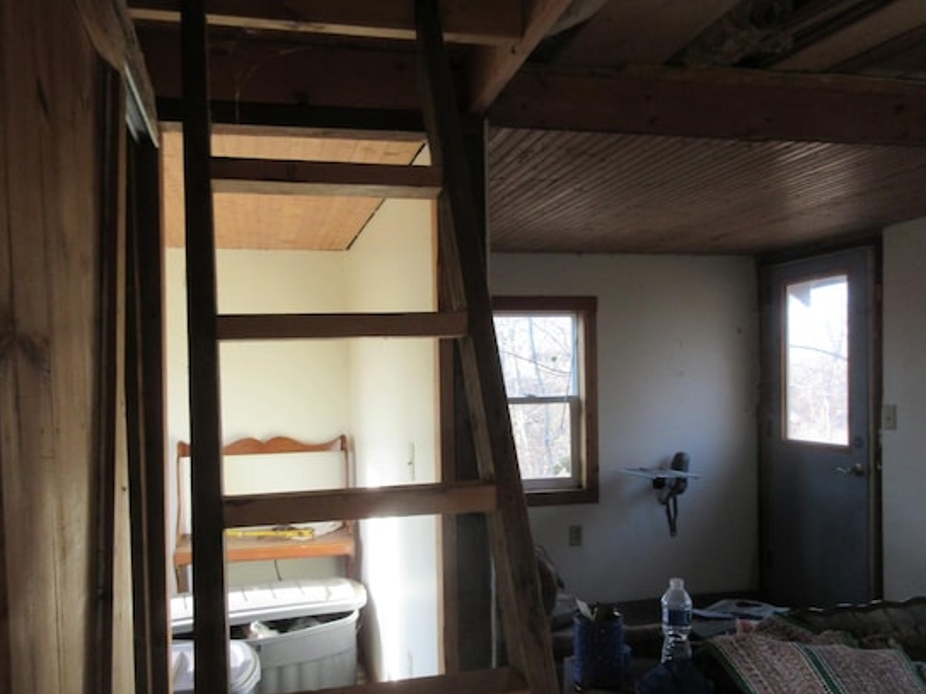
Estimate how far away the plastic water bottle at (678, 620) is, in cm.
221.7
